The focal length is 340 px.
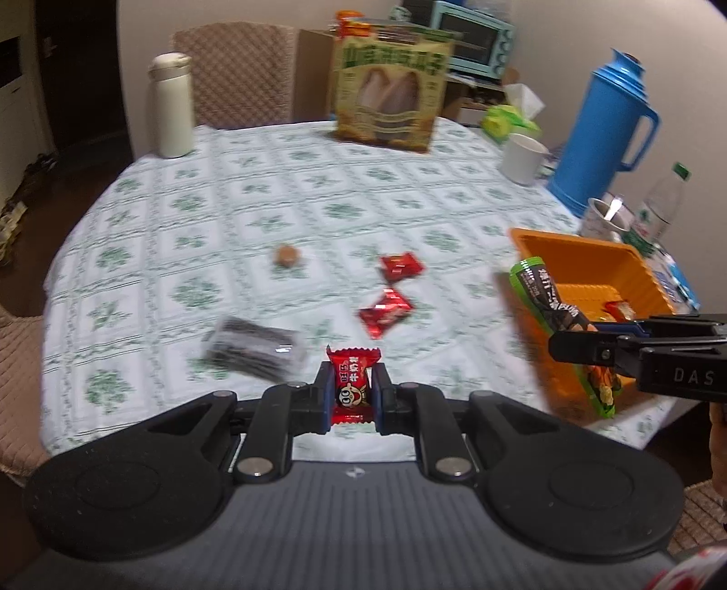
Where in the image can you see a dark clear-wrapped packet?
(255, 351)

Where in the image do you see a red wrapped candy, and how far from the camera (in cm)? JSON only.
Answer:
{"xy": [353, 380], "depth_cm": 14.2}

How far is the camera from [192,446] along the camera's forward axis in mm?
63

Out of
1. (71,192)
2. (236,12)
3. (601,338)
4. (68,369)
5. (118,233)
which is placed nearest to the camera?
(601,338)

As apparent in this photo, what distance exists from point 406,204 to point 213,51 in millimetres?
958

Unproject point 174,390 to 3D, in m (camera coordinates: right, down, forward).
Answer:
(-0.151, 0.088, 0.247)

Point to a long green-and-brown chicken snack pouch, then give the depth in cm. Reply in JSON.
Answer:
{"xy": [545, 295], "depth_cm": 17.8}

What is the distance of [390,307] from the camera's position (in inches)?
12.72

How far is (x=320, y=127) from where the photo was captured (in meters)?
0.640

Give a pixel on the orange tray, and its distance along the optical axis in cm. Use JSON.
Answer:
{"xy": [636, 277], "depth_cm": 38.3}

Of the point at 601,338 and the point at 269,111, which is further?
the point at 269,111

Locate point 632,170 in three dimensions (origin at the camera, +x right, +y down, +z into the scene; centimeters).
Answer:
(55.4, -23.3, 47.5)

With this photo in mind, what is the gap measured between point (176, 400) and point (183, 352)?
48 mm

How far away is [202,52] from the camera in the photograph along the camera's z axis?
0.855 metres

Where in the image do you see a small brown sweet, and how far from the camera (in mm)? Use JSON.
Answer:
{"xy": [287, 254], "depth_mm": 356}

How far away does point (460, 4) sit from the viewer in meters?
0.946

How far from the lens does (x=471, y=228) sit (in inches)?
18.13

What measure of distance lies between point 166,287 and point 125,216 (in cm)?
17.2

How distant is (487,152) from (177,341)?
2.345ft

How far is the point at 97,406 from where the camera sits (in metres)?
0.219

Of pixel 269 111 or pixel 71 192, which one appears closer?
pixel 269 111

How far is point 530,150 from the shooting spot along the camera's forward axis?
21.46 inches

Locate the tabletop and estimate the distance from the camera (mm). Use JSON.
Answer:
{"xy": [255, 191], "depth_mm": 454}
